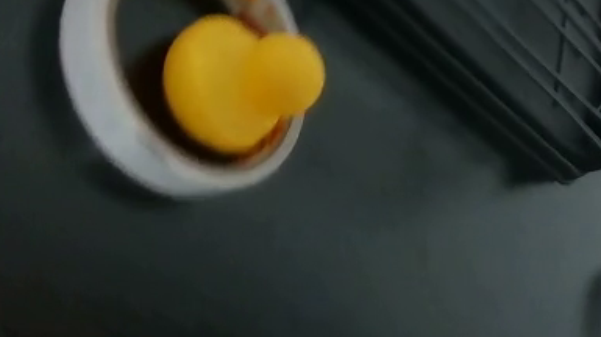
Is the yellow duck located at (233, 81)'s width under 0.07 metres? (Y/N) Answer: Y
